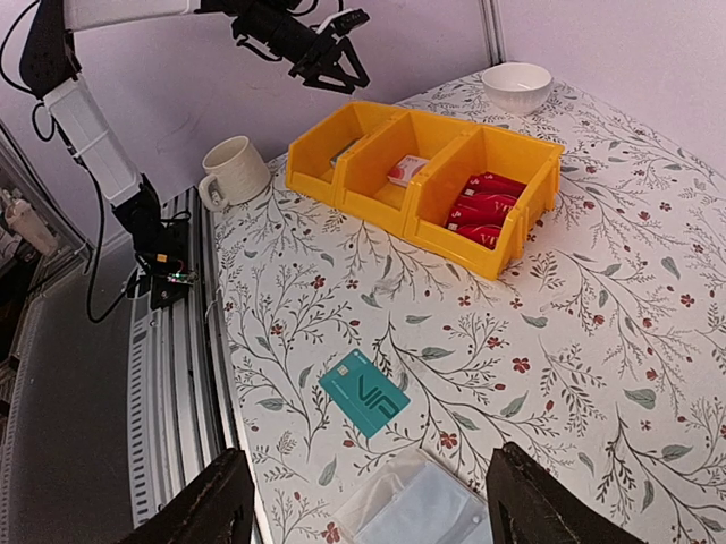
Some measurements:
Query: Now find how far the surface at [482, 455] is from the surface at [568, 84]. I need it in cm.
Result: 66.7
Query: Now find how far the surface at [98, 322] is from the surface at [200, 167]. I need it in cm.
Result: 36.9
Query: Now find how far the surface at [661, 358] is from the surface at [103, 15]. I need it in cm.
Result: 71.4
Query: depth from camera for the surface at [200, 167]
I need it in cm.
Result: 72.8
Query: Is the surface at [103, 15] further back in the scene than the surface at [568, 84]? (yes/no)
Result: No.
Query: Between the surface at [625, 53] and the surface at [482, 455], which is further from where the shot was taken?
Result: surface at [625, 53]
